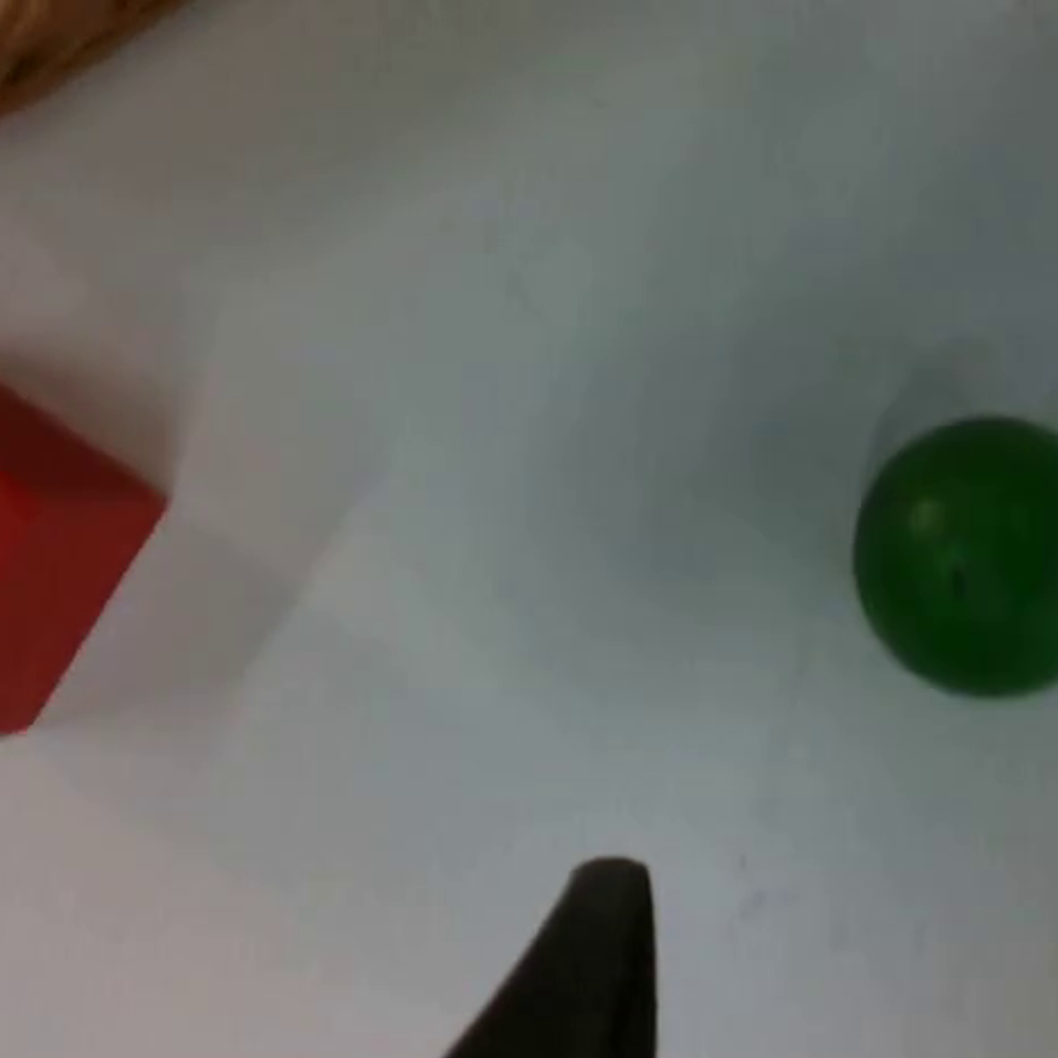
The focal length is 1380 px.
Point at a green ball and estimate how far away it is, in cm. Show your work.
Position in the image: (991, 556)
Endpoints: (947, 426), (1036, 690)
Span in the image = √((1036 − 947)² + (690 − 426)²) = 279 px
True span ≈ 4.4 cm
Distance = focal length × true span / span in the image = 1380 × 4.4 / 279 = 21.8 cm
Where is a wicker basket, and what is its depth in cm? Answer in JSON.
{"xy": [69, 44], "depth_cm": 22.6}
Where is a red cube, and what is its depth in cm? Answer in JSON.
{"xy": [73, 515], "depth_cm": 21.5}
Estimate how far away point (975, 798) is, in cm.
25.0
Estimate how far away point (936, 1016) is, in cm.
25.1
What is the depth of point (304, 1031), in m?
0.252
